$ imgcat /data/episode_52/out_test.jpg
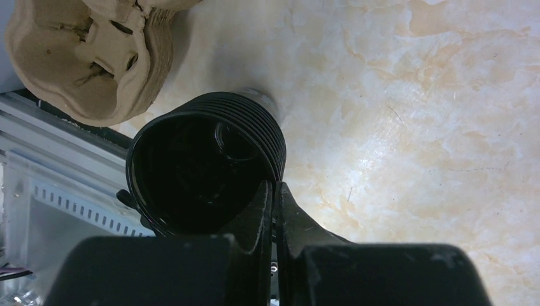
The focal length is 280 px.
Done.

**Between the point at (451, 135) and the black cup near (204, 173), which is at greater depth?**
The point at (451, 135).

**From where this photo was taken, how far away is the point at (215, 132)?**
0.228 metres.

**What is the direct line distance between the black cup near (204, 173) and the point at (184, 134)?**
0.032 metres.

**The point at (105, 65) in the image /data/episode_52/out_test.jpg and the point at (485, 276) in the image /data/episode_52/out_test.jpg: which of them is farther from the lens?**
The point at (485, 276) in the image /data/episode_52/out_test.jpg.

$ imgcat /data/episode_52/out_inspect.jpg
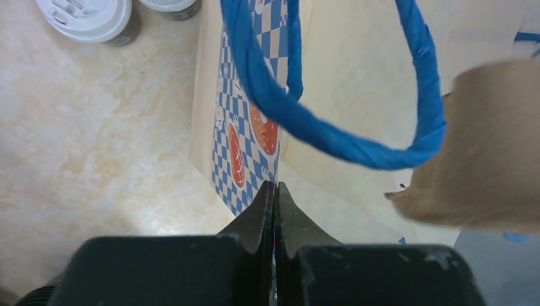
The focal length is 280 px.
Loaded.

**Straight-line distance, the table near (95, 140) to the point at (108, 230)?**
0.139 metres.

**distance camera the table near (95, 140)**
0.399 metres.

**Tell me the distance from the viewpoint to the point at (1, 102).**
0.374 metres.

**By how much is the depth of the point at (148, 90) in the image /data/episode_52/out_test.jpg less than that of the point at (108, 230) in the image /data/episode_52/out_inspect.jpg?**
0.206 metres.

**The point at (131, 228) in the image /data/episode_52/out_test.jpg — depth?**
0.381 metres.

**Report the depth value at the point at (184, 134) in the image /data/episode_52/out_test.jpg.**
0.195 metres.

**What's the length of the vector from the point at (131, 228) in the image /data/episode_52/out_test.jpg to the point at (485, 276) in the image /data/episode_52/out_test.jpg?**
0.470 metres.

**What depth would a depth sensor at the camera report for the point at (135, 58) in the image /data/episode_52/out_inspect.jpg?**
0.393 metres.

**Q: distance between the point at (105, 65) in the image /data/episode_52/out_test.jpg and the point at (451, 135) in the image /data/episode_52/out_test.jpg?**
0.334 metres.

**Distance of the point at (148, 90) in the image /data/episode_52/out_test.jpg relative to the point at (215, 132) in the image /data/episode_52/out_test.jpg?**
0.060 metres.

